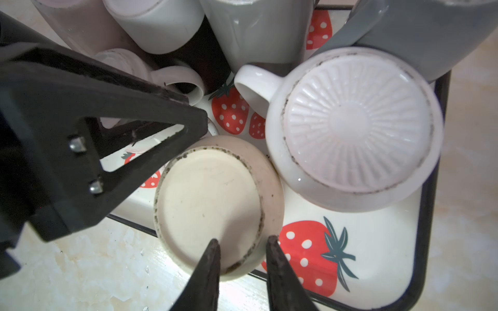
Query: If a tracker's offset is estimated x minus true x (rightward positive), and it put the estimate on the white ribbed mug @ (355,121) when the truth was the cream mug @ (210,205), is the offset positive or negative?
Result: Positive
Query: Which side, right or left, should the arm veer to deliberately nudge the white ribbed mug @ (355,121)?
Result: Right
